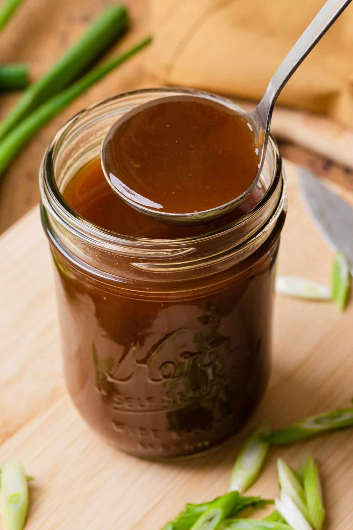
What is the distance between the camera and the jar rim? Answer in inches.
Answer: 13.5
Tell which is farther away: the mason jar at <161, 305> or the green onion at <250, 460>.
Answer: green onion
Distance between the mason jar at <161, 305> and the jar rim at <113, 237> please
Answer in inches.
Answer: 1.2
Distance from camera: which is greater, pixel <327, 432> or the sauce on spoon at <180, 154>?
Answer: pixel <327, 432>
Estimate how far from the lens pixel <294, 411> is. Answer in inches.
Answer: 17.2
